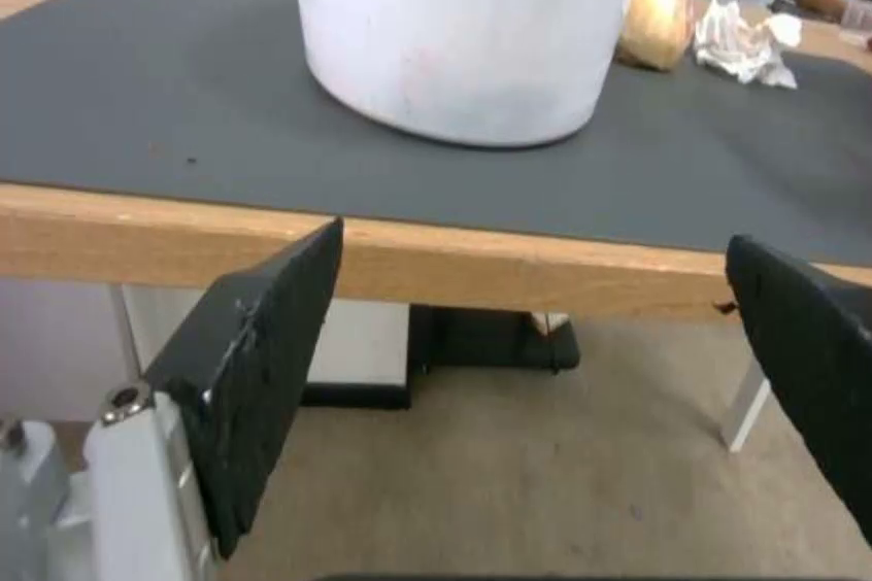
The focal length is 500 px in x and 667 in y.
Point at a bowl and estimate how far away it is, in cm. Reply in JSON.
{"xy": [464, 13], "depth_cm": 22.1}
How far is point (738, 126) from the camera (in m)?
0.364
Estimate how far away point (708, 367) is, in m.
1.437
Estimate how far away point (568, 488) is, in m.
1.080
